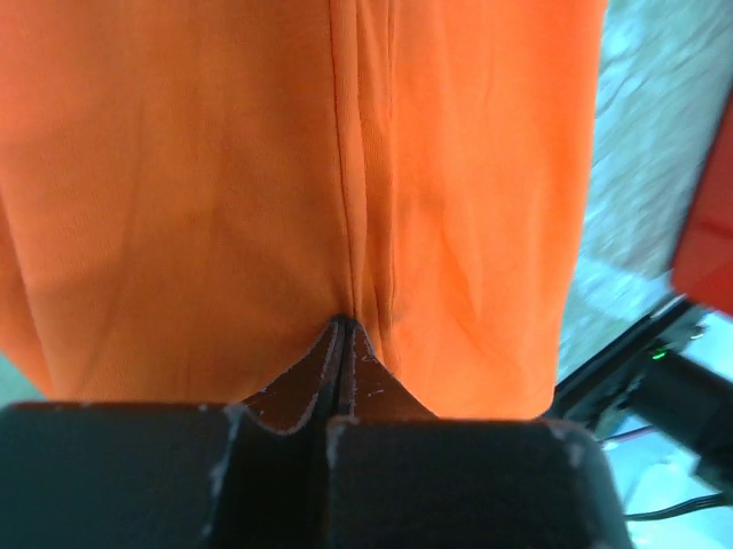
> Give the depth of the spot at <107, 169> relative to the camera. Round it. Say it as you would aloud.
nine centimetres
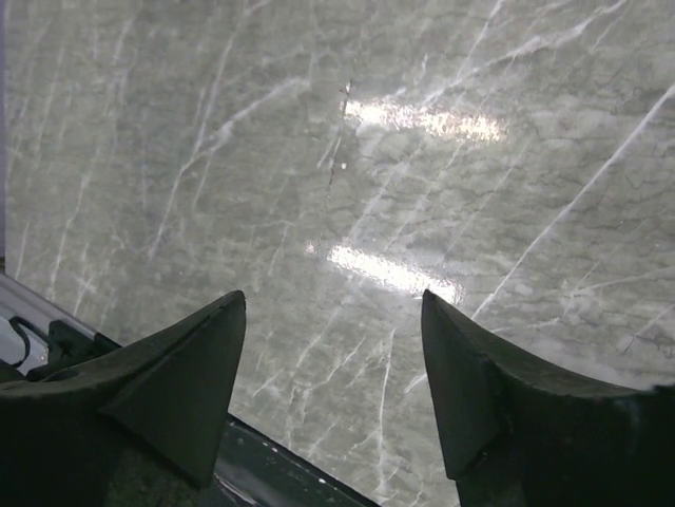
> Give the depth of the spot at <475, 374> relative to the camera. Round it. Say it as you would aloud.
nine centimetres
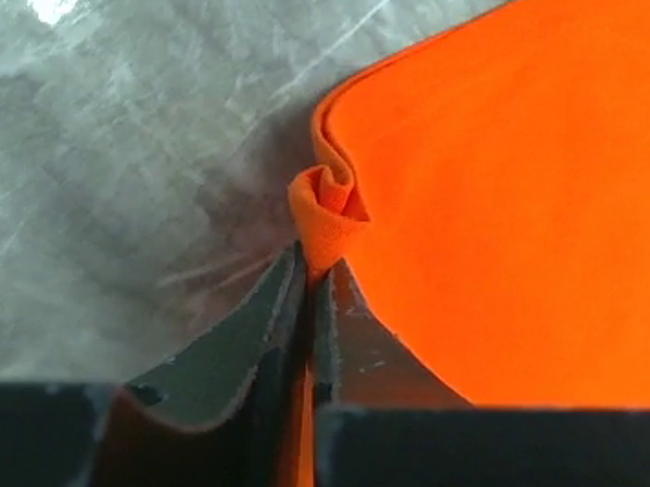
> Give the depth of the spot at <240, 77> relative to the camera. Round it. Say it as you would aloud.
nineteen centimetres
